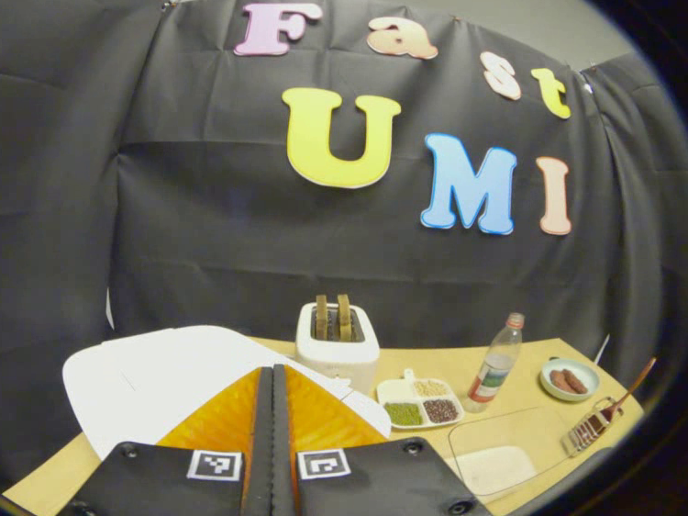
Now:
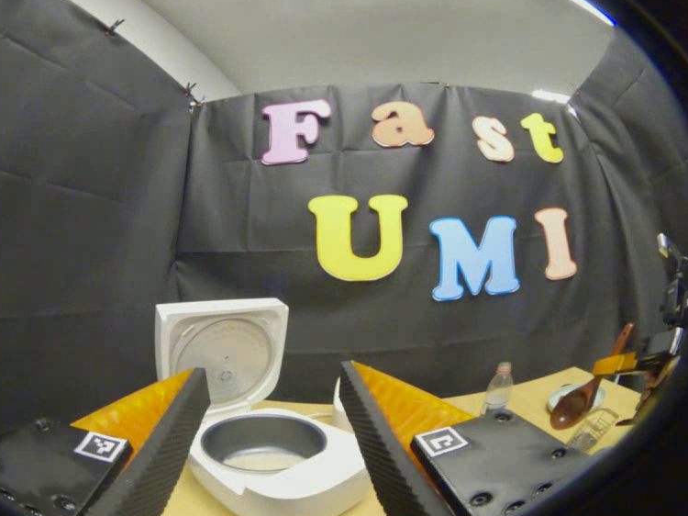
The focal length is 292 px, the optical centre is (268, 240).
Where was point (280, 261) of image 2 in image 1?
[242, 156]
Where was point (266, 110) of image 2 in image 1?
[247, 7]
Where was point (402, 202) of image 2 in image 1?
[394, 107]
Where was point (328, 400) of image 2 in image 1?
[286, 338]
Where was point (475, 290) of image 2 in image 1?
[467, 223]
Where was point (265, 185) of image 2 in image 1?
[234, 75]
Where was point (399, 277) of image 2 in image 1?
[383, 192]
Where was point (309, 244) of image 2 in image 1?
[279, 137]
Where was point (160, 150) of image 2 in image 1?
[118, 39]
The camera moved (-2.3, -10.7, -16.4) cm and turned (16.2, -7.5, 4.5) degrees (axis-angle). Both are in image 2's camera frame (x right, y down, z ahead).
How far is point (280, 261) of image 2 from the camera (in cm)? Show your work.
In image 1: (242, 156)
Lens distortion: too large to triangulate
Estimated depth ≈ 103.0 cm
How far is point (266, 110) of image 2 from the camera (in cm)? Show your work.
In image 1: (247, 7)
Lens distortion: too large to triangulate
Estimated depth ≈ 122.6 cm
